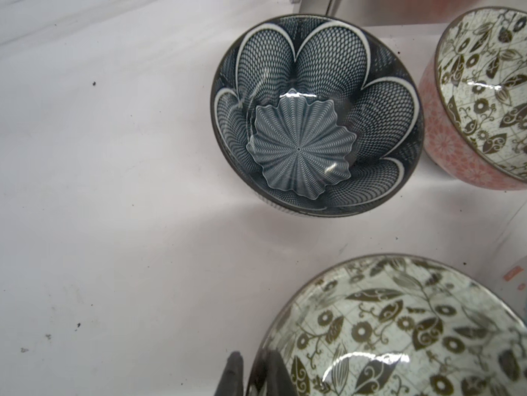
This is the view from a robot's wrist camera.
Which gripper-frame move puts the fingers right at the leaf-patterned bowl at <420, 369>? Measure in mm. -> right: 78, down: 24, forward: 16
